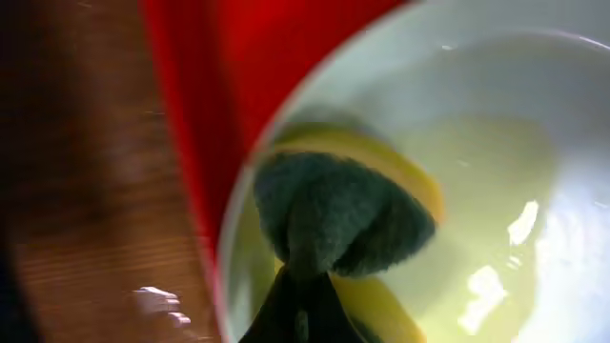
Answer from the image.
The spot at [437, 70] is how far from the camera? Give it in m. Answer in a sentence. In camera coordinates, the spot at [437, 70] has a depth of 0.104 metres.
camera to the spot at [484, 310] distance pls
Give it in m. Answer in a sentence. From the viewpoint of this photo, the spot at [484, 310] is 0.122 metres away.
Taking depth into account, what's the distance between the spot at [546, 82] and the spot at [484, 310]? Give it in m. Answer in a sentence. The actual distance between the spot at [546, 82] and the spot at [484, 310] is close to 0.088 metres.
What's the depth to the spot at [518, 135]? Give it in m. Answer in a sentence. Relative to the camera, the spot at [518, 135] sits at a depth of 0.109 metres.
So how far away from us is the spot at [546, 82] in this picture? Give it in m. Answer in a sentence. Seen from the camera, the spot at [546, 82] lies at a depth of 0.104 metres.
the depth at the spot at [56, 289]? Give it in m. Answer in a sentence. The spot at [56, 289] has a depth from the camera of 0.116 metres.
Estimate how far from the lens the spot at [201, 218] is. Give it in m. Answer in a sentence. Along the camera's viewing axis, the spot at [201, 218] is 0.112 metres out.
